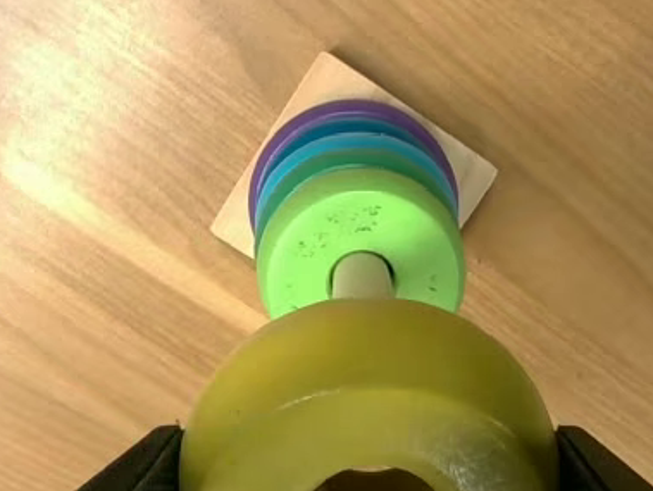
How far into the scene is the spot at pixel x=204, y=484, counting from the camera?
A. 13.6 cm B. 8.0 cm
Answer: B
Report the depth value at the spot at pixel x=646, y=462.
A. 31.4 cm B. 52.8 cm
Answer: A
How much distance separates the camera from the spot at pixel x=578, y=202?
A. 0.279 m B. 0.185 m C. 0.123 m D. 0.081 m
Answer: A
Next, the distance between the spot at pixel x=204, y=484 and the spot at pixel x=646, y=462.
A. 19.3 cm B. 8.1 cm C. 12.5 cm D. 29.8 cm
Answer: D
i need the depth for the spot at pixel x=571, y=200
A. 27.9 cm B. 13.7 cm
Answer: A
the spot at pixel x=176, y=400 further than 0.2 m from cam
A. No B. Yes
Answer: B
